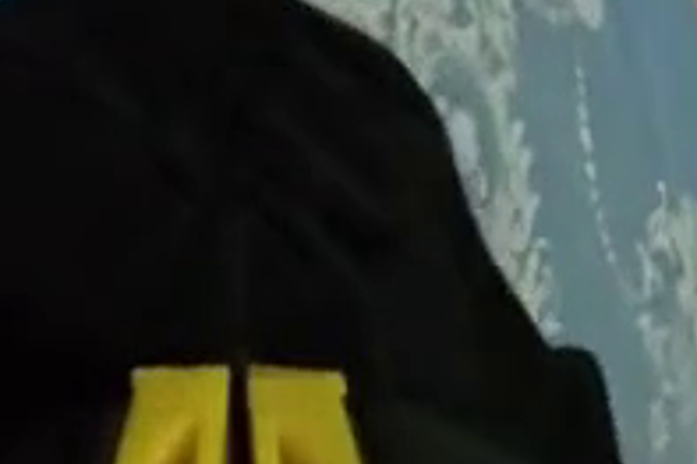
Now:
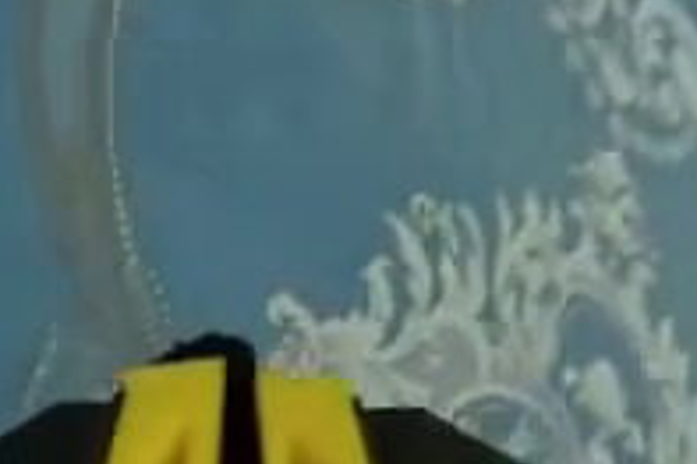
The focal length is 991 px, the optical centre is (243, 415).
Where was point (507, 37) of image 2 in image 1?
out of view
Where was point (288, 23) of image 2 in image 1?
out of view
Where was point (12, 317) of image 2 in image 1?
out of view
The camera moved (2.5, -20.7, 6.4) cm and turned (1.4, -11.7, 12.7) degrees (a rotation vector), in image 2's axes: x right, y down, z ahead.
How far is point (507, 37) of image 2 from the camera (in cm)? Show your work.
Same point in image 1: out of view, so can't triangulate
Depth ~ 60.9 cm
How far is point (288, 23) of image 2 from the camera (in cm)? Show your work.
Same point in image 1: out of view, so can't triangulate
Depth ~ 48.4 cm
